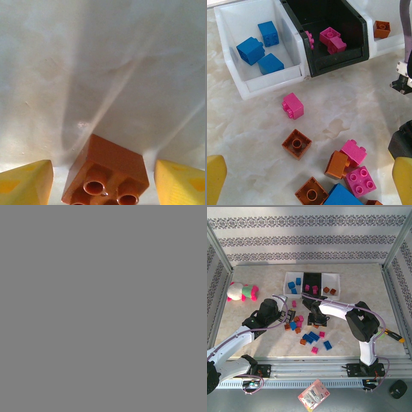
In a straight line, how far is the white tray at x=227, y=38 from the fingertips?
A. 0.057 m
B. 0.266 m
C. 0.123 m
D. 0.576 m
B
